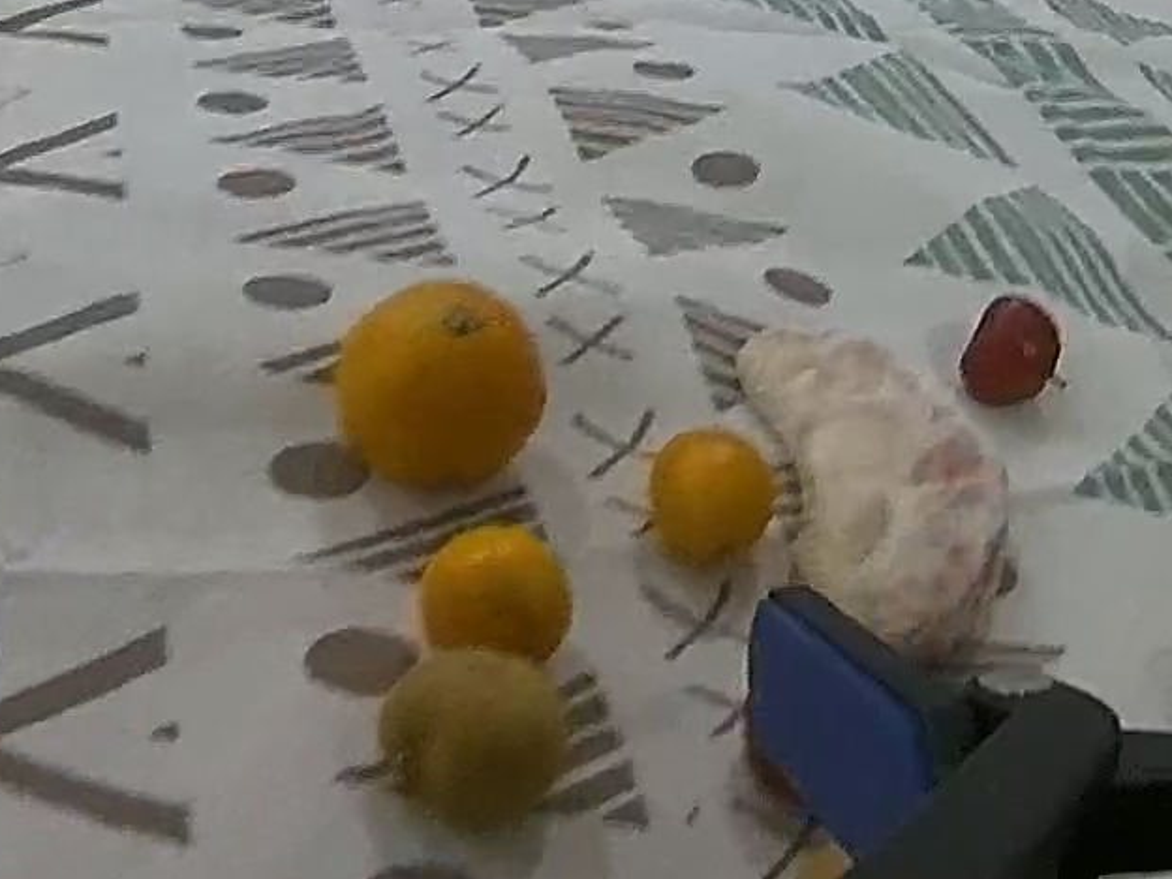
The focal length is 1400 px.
<question>If the robot picked up the yellow-green round fruit seen at (470, 729), which horizontal direction would it need to carry it to reach the small red fruit seen at (1013, 355)?</question>
<answer>Right</answer>
<question>Is the yellow-green round fruit seen at (470, 729) too wide to go between the gripper's fingers at their full opening of 5.3 cm?</question>
<answer>No</answer>
<question>From the camera's viewpoint, does the yellow-green round fruit seen at (470, 729) sit closer or farther than the small red fruit seen at (1013, 355)?</question>
<answer>Closer</answer>
